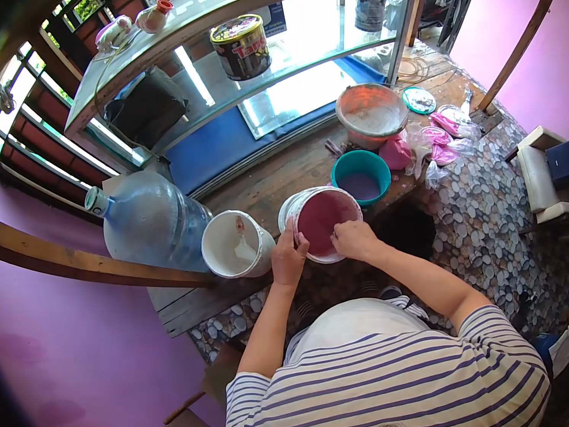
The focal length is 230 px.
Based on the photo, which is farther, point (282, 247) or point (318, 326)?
point (282, 247)

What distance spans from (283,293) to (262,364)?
16.6cm

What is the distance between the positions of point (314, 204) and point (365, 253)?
12.74 inches

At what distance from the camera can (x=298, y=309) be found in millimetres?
1339

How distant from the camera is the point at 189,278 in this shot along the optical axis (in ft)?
2.04

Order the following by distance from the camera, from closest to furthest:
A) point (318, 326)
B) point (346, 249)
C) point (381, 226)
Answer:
point (318, 326) → point (346, 249) → point (381, 226)

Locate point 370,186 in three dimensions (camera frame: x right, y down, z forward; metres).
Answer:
(0.281, -0.089, 0.725)

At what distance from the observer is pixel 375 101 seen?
0.75 metres

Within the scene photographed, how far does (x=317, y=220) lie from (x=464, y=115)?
0.83 meters

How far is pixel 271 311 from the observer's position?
1.549ft

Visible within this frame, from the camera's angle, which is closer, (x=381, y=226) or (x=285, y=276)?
(x=285, y=276)

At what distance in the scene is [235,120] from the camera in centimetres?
90.6

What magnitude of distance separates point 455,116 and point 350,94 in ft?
1.69

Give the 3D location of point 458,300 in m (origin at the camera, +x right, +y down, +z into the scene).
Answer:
(0.310, 0.167, 0.319)

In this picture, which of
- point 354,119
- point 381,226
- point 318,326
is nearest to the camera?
point 318,326

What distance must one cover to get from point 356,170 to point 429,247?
74.1cm

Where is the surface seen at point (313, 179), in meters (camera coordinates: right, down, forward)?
(0.102, -0.120, 0.827)

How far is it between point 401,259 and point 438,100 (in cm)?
88.7

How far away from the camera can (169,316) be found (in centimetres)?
78.7

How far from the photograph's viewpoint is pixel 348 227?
491mm

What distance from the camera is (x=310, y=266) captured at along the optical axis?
4.787 ft

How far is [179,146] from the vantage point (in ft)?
2.86

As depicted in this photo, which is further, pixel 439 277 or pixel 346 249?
pixel 346 249
